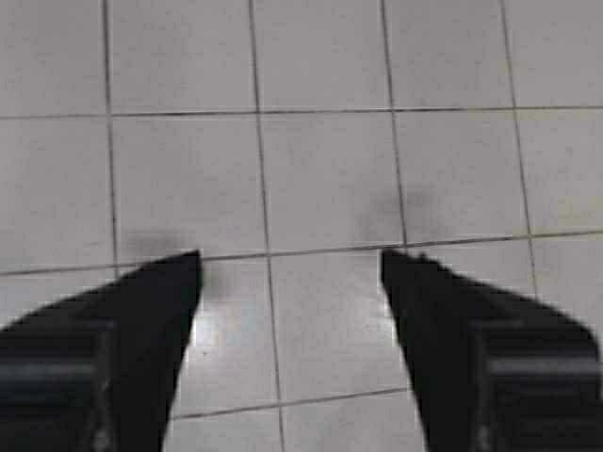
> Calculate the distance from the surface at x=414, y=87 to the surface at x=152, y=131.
53.4 centimeters
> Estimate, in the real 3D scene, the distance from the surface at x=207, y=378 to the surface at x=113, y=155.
44.2 centimeters
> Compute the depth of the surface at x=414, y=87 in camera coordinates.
128.7 centimeters
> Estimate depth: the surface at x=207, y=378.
114.4 centimeters
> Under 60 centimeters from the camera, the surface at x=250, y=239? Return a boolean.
false
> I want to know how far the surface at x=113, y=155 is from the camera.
114.9 centimeters
